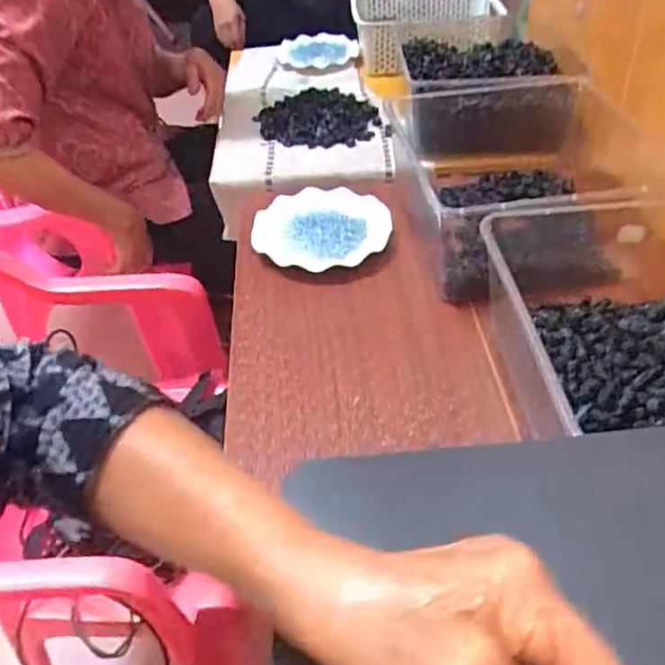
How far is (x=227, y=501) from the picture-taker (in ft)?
0.869

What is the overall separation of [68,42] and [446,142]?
2.039 ft

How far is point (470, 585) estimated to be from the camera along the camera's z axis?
21.7 centimetres

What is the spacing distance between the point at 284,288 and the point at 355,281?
93 millimetres

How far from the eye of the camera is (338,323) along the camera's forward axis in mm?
753

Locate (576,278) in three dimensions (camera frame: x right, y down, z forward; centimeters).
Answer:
(31.1, -6.9, 81.5)

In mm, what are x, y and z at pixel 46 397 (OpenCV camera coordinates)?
(-138, 31, 312)

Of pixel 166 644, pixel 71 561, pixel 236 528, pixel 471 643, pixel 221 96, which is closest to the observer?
pixel 471 643

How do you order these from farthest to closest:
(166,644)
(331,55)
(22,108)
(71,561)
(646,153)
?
1. (331,55)
2. (646,153)
3. (22,108)
4. (166,644)
5. (71,561)

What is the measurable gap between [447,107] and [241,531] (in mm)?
856

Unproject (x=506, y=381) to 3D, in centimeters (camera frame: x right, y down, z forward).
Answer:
(18.3, 5.2, 67.6)

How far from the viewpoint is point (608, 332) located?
0.656 m

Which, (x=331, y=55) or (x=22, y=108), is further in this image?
(x=331, y=55)

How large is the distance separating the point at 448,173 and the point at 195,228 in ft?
1.539

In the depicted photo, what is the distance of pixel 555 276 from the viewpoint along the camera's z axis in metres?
0.824

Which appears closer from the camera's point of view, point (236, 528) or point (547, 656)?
point (547, 656)

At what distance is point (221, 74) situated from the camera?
48.36 inches

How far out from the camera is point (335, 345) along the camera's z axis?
73.0 centimetres

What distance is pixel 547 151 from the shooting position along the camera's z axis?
1089 mm

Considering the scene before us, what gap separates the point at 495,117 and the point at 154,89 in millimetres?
717

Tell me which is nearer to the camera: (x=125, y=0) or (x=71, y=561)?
(x=71, y=561)

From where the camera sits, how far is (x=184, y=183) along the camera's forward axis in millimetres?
1159

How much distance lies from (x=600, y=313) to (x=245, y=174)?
66.3 centimetres
